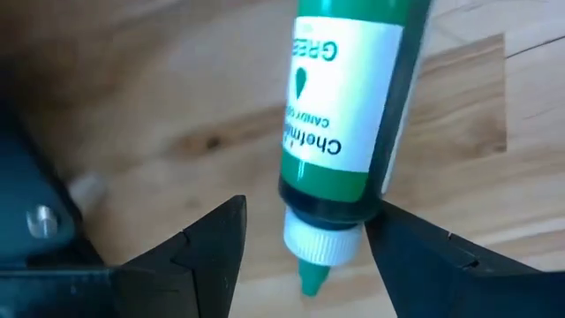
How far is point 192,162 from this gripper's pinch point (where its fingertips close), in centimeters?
4.9

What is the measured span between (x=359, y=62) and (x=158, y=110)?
0.238 ft

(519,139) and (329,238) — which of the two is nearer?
(329,238)

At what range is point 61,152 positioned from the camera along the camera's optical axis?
108 mm

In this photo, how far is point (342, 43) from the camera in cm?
6.6

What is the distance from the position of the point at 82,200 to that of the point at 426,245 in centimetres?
12.7

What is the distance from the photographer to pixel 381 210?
9.2 cm

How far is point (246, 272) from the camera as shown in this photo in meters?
0.136

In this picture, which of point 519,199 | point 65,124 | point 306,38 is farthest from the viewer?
point 519,199

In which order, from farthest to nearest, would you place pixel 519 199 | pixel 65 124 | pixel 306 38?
1. pixel 519 199
2. pixel 65 124
3. pixel 306 38

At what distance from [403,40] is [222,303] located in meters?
0.083

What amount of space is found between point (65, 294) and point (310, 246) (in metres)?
0.063

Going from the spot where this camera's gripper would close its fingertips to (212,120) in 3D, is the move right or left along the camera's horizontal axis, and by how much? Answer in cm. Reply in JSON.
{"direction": "left", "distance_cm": 3.7}

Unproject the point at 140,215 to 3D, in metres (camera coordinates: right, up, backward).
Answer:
(-0.061, -0.023, -0.120)

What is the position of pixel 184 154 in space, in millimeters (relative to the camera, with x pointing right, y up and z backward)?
(-39, 3, -110)

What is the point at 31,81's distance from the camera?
9.7cm

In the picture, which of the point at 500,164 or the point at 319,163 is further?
the point at 500,164

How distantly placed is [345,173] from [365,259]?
79mm

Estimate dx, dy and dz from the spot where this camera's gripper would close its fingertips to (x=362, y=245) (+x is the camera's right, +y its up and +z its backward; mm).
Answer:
(26, -20, -24)

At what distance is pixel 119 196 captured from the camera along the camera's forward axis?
0.116m

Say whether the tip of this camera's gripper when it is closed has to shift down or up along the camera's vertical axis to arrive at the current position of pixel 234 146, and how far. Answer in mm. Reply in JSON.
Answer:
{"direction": "up", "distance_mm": 25}

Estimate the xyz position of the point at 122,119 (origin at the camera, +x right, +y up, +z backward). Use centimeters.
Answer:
(-5.9, 1.5, -10.3)

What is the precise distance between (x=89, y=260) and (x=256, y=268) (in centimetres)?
7.4

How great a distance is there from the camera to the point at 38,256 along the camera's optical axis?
113mm

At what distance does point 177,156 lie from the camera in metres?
0.110

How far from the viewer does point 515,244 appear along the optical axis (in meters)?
0.139
